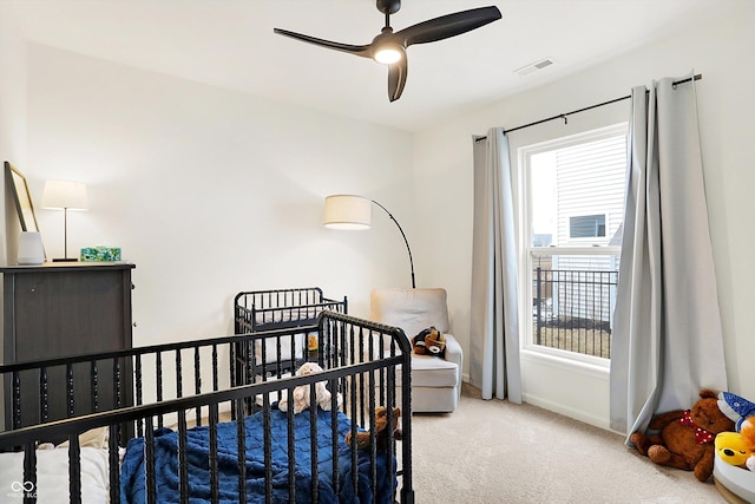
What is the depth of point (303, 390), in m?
1.823
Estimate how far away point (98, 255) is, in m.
2.363
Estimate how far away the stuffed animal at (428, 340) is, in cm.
330.8
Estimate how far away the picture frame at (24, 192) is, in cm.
218.9
